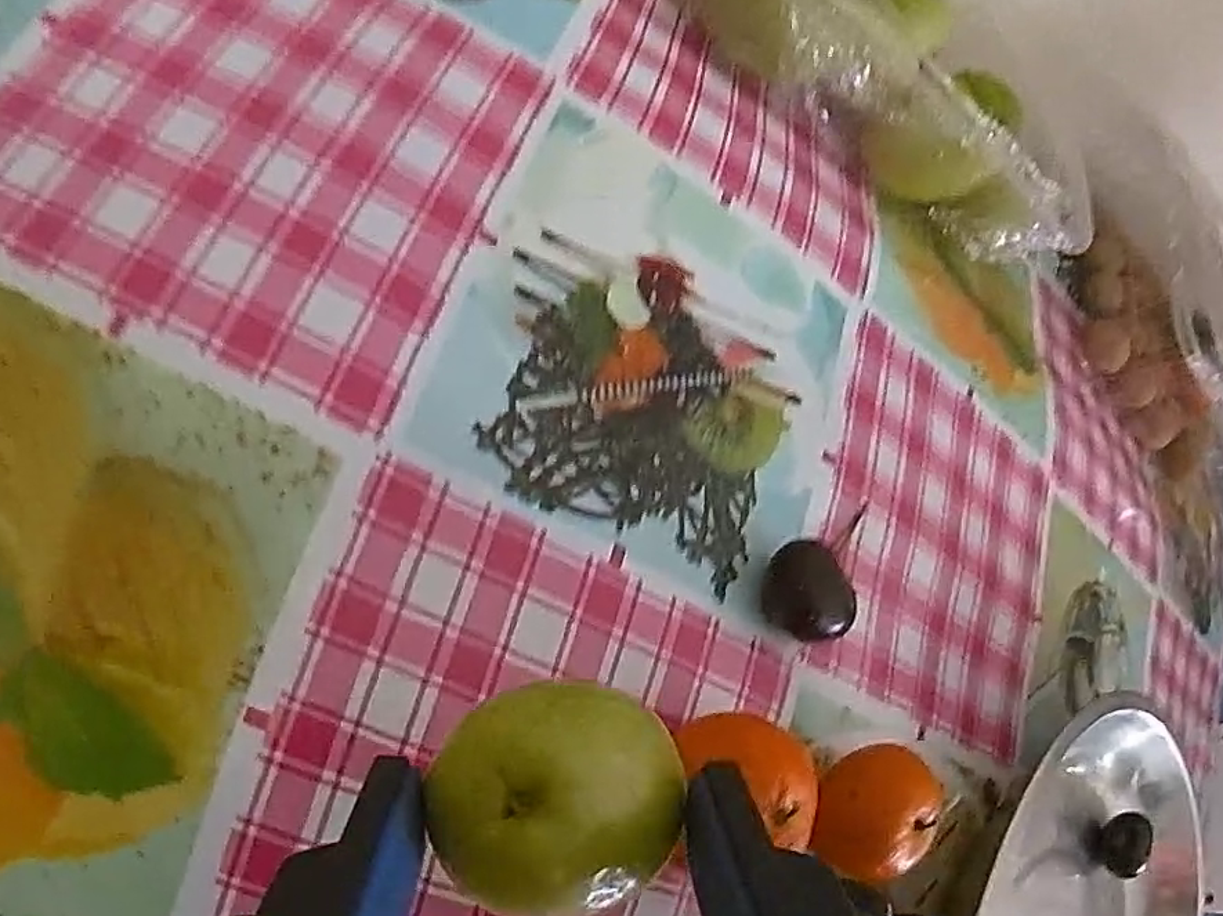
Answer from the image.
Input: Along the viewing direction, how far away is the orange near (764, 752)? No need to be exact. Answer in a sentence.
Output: From where the picture was taken, the orange near (764, 752) is about 178 mm away.
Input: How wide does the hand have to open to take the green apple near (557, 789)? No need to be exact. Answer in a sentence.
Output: To fit around the green apple near (557, 789), the fingers should spread 37 mm.
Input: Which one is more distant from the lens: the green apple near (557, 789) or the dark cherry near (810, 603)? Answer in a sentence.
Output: Of the green apple near (557, 789) and the dark cherry near (810, 603), the more remote from the camera is the dark cherry.
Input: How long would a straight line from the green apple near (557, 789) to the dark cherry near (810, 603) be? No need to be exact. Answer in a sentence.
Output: Going straight from the green apple near (557, 789) to the dark cherry near (810, 603) covers 121 mm.
